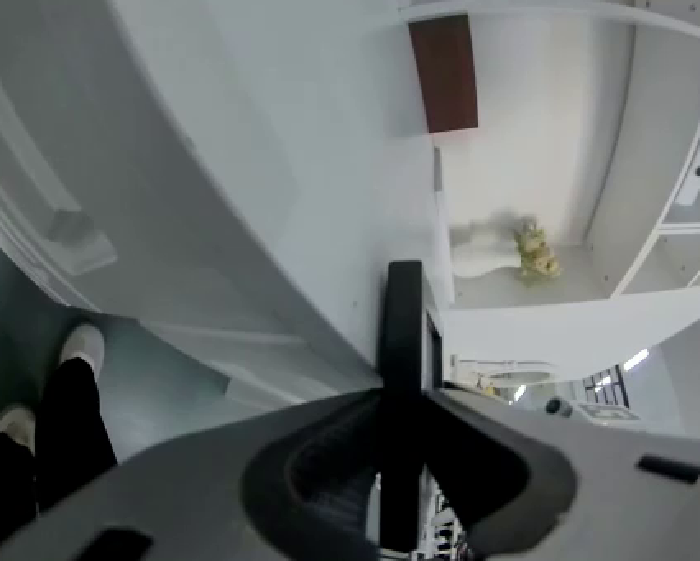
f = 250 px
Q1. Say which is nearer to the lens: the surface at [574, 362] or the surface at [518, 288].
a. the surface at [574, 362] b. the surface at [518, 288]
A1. b.

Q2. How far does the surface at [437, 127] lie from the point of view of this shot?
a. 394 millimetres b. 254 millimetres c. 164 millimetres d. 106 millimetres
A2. a.

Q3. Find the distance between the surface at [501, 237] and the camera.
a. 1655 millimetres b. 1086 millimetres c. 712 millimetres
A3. c.

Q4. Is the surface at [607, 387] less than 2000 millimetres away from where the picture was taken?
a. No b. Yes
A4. a.

